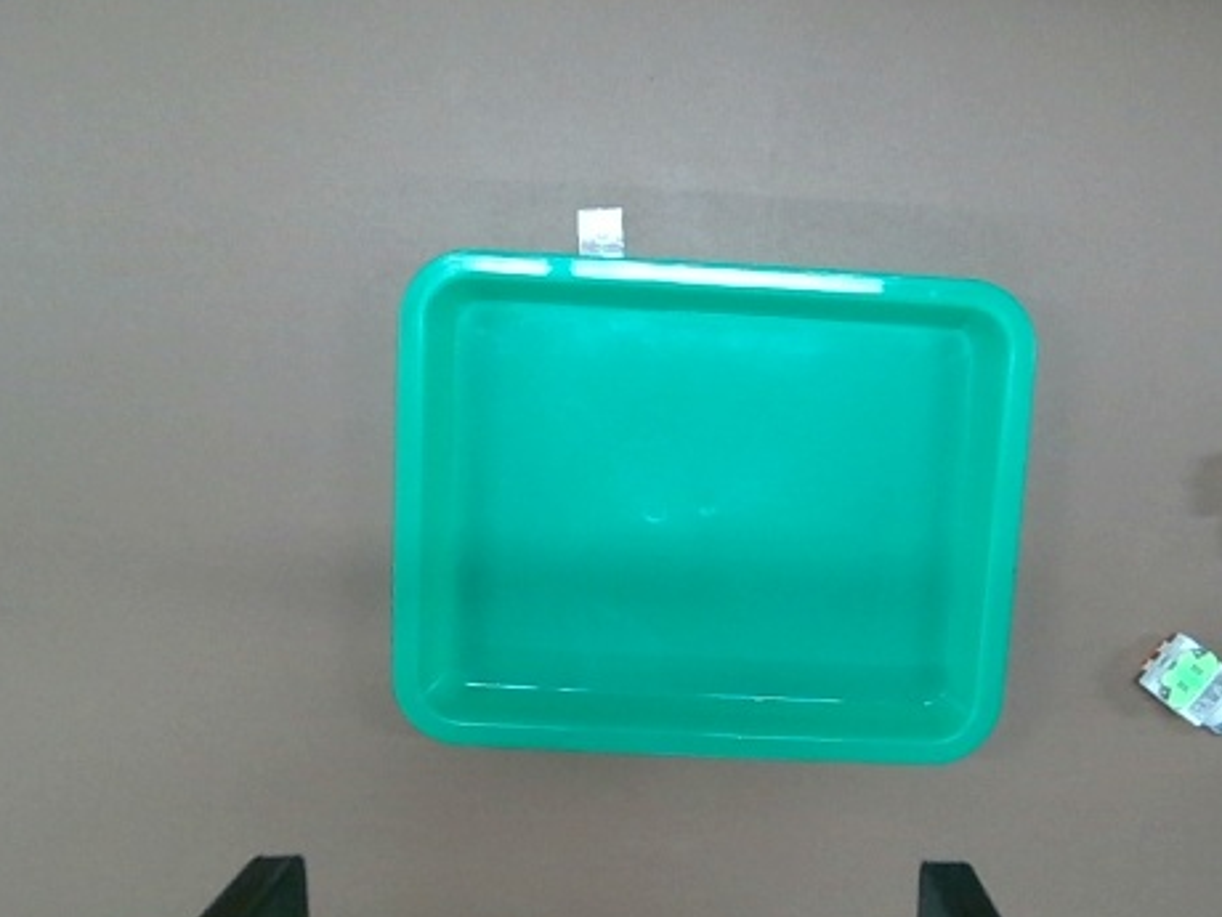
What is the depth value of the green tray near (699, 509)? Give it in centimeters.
57.7 centimeters
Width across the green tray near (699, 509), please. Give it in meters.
0.334 meters
